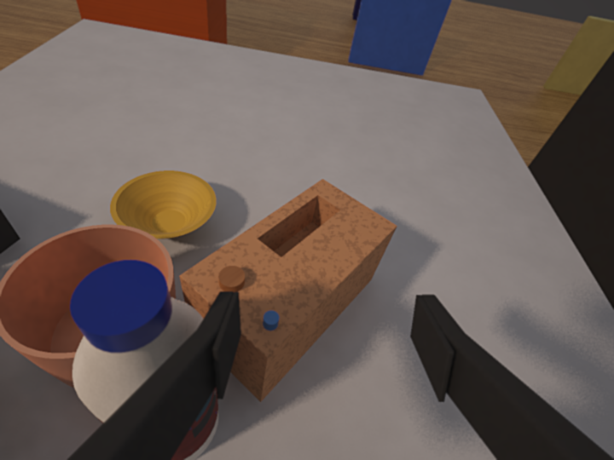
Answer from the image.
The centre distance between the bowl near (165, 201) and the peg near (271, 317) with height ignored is 17.0 centimetres.
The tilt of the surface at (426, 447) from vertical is 90°.
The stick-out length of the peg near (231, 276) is 0.7 centimetres.
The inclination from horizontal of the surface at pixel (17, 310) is 86°.
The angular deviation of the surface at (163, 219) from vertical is 90°.
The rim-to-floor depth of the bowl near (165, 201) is 2.5 centimetres.
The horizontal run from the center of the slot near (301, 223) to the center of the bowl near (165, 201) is 13.0 centimetres.
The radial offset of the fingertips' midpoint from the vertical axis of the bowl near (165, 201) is 20.0 centimetres.
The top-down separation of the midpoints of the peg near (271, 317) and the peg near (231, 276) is 3.6 centimetres.
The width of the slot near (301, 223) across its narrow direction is 2.3 centimetres.
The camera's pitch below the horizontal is 46°.
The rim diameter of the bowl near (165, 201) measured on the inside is 8.0 centimetres.
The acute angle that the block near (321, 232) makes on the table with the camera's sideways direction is 50°.
